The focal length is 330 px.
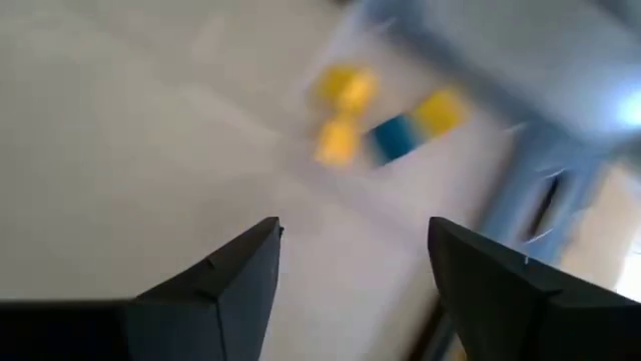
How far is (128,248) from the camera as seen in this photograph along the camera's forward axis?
0.773 ft

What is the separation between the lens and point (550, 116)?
325mm

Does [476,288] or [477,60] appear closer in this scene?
[476,288]

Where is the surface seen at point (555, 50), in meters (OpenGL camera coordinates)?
(0.246, 0.134, -0.334)

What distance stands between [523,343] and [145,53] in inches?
11.14

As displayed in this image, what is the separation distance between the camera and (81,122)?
23.4 cm

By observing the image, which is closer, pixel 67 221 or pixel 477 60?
pixel 67 221

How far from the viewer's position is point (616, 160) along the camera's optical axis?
0.337m

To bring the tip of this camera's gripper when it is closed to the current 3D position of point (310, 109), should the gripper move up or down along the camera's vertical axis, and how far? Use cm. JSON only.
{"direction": "up", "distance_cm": 7.7}

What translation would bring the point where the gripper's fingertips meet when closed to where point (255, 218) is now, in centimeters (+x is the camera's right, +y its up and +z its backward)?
(-6.1, -1.2, -14.8)

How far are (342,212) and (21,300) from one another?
0.235 metres

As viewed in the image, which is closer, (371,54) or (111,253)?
(111,253)

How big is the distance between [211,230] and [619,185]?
1.329ft

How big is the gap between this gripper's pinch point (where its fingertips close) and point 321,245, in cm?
16.2

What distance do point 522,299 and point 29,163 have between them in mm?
294

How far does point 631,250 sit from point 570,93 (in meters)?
0.172

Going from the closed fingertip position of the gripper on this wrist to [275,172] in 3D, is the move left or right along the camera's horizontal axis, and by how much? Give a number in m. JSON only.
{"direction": "left", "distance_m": 0.046}

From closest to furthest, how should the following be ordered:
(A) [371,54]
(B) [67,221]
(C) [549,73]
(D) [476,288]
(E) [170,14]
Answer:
(D) [476,288], (B) [67,221], (E) [170,14], (A) [371,54], (C) [549,73]

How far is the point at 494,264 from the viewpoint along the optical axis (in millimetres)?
71

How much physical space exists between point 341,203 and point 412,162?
7.5cm

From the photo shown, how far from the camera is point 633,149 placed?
0.348 m

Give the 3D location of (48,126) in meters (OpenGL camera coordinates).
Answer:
(-0.194, 0.038, -0.229)

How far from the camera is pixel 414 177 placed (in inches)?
11.31

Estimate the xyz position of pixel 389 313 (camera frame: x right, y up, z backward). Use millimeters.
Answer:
(60, -114, -276)

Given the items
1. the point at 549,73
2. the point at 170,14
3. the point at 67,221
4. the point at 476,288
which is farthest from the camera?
the point at 549,73

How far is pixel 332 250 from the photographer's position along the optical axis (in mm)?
268

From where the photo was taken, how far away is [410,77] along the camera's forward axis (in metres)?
0.291
